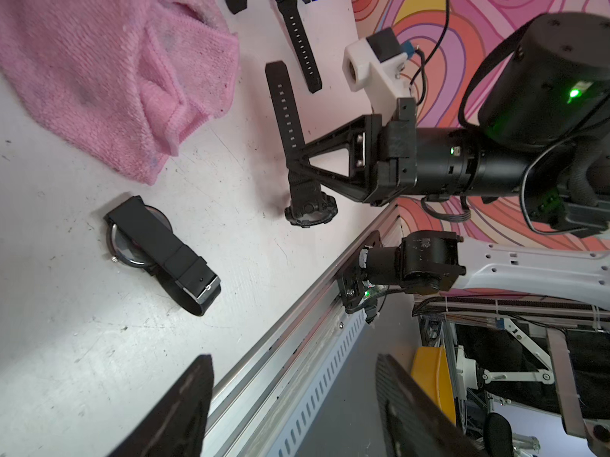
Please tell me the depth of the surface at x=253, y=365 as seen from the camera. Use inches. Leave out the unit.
9.6

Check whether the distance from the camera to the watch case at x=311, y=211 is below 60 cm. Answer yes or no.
yes

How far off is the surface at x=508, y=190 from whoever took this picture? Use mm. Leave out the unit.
236

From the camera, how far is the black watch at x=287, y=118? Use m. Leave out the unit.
0.250

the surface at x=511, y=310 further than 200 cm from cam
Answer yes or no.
no

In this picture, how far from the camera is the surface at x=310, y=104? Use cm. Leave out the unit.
37.5

